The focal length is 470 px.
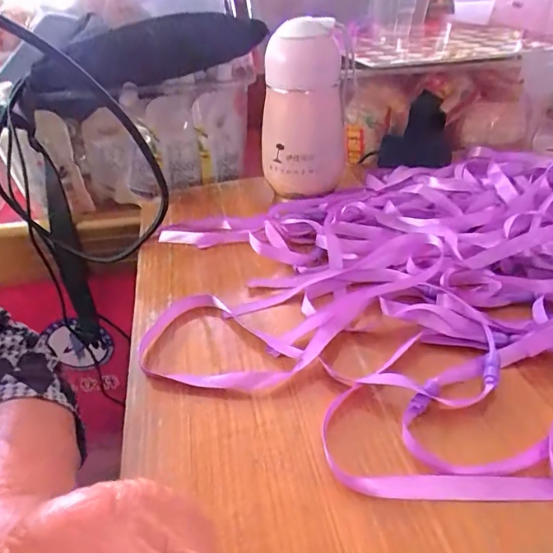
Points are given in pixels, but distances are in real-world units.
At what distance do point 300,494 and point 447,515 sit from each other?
6.5cm

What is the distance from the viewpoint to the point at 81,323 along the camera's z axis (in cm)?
57.2

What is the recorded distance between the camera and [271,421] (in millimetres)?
253

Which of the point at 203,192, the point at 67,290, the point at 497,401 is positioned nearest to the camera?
the point at 497,401

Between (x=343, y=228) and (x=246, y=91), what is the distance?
0.699 feet

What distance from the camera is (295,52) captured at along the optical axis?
1.359ft

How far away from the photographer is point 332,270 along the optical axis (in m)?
0.34

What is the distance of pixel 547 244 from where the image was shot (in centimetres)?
31.4

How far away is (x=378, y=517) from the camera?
20.8 centimetres

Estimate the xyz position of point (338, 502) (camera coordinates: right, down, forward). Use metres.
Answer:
(0.028, 0.103, 0.216)

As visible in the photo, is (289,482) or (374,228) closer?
(289,482)

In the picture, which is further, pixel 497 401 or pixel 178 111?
pixel 178 111

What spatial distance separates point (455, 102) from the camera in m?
0.53

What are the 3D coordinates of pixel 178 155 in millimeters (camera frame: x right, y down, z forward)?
(-110, -137, 533)

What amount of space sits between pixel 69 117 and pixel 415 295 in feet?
1.37

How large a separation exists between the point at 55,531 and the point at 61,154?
47.9 centimetres

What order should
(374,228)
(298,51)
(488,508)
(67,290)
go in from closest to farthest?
(488,508) < (374,228) < (298,51) < (67,290)

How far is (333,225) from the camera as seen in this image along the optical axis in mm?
380

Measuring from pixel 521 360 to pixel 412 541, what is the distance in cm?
13.0

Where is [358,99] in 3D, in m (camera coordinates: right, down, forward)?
(0.093, -0.201, 0.534)

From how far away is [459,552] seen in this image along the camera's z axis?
0.19 meters

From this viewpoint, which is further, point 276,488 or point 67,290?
point 67,290

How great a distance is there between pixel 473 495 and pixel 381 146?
38.4 centimetres
